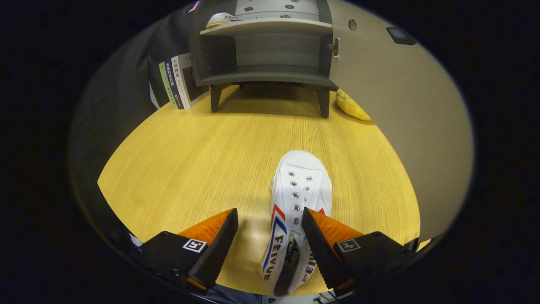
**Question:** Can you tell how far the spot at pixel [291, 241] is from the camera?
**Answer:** 0.119 meters

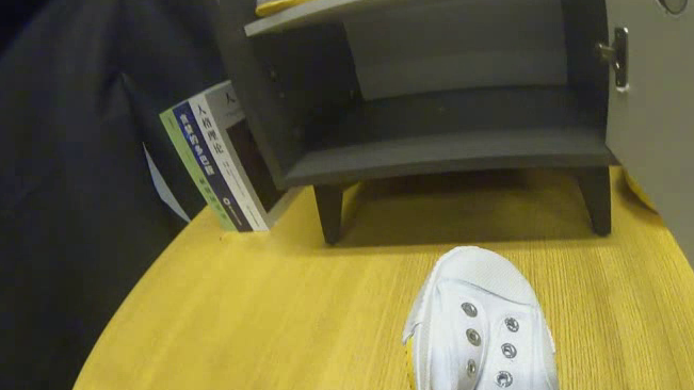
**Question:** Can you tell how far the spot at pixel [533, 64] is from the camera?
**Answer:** 0.436 meters

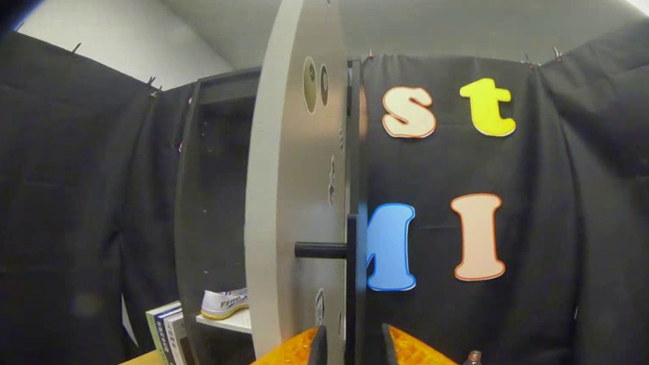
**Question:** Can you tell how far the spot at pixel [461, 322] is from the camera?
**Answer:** 0.592 meters

